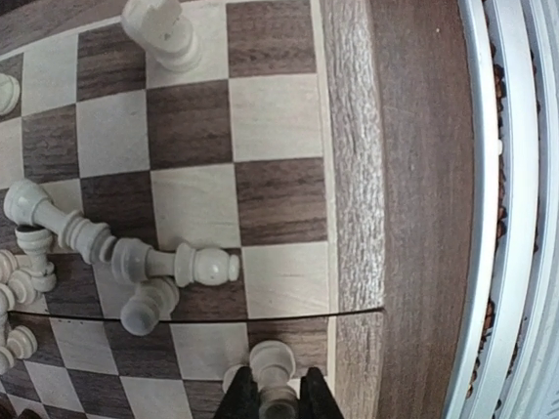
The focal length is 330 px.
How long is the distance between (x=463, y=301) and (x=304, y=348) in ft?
0.295

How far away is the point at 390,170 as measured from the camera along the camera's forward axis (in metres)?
0.137

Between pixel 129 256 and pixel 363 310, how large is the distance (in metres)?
0.087

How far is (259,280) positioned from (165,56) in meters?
0.083

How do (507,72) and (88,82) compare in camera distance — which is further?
(507,72)

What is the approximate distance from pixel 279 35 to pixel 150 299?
0.100m

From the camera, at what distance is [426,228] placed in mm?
142

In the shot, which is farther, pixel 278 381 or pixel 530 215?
pixel 530 215

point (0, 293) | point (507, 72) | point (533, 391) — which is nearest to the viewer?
point (0, 293)

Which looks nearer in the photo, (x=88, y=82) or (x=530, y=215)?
(x=88, y=82)

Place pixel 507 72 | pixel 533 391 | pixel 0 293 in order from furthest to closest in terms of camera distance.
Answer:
pixel 533 391, pixel 507 72, pixel 0 293

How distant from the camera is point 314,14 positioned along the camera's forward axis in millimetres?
104

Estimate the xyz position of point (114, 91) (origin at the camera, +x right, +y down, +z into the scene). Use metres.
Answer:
(-0.061, -0.044, 0.106)

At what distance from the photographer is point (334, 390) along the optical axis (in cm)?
12.5

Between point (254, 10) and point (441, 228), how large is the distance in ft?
0.403

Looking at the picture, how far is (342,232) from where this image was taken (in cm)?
11.5

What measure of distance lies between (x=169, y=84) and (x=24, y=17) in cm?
8.6

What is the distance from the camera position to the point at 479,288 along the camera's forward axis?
0.481ft

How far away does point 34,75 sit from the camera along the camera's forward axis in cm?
10.4

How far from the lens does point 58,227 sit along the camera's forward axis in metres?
0.100

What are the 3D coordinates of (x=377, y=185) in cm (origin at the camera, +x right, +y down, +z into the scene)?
(3.5, -0.9, 11.3)

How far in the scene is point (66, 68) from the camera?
0.104 meters

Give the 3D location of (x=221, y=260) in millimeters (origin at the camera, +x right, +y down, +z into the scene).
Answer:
(-19, 17, 105)
